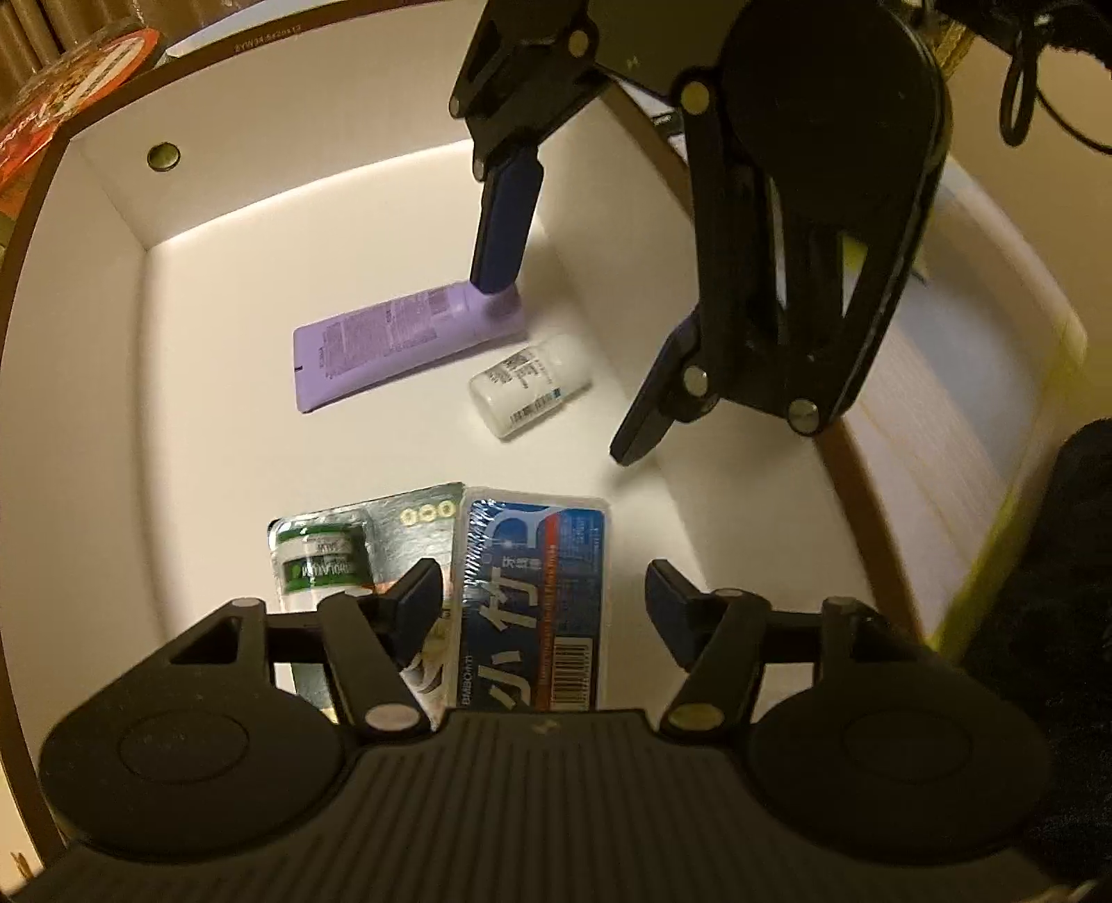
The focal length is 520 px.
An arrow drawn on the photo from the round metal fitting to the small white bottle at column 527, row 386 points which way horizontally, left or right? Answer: right
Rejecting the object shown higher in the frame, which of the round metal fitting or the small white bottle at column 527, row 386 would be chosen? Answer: the small white bottle
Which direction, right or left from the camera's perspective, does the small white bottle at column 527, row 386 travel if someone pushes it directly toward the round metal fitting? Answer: left
